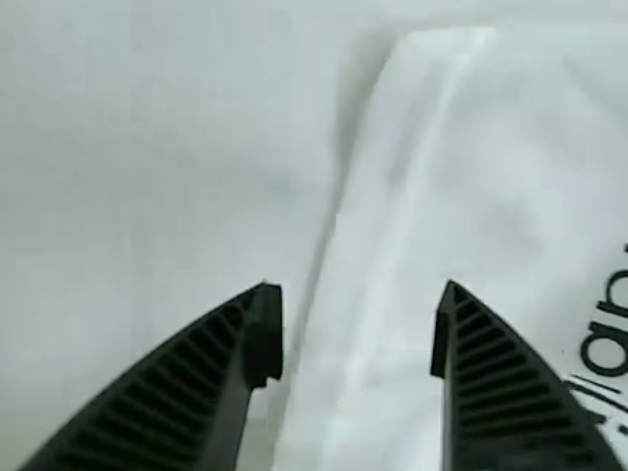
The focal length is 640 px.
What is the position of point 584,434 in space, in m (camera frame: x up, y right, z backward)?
(-0.027, 0.037, -0.088)

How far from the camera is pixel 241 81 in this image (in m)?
0.18

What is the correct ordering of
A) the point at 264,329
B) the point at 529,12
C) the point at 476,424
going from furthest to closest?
the point at 529,12 → the point at 264,329 → the point at 476,424

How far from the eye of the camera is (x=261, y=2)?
18.1 cm

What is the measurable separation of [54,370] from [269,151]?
9.2cm

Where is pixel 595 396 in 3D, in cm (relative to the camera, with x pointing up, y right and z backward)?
(-4.5, 8.0, -18.5)

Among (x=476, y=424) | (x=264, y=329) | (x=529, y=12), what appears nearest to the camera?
(x=476, y=424)

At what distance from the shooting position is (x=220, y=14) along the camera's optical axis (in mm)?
182

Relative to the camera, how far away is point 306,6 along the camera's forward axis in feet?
0.59

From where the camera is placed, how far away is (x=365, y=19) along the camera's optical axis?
180 mm

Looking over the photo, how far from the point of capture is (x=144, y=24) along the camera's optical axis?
0.18 meters

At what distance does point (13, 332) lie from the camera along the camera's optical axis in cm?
19.3

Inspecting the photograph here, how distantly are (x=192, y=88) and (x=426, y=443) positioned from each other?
122 mm

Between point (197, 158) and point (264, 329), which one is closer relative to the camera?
point (264, 329)

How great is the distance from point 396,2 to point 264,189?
65 mm

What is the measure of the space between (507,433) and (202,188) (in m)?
0.12

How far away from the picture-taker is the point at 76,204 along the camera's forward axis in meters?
0.19

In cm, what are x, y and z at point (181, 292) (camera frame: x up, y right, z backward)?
(-1.7, -3.9, -18.9)

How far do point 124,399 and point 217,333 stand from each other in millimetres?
25

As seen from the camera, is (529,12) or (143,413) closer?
(143,413)

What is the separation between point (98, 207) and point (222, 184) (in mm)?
37

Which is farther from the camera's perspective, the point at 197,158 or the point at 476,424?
the point at 197,158

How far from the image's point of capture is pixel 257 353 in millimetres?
122
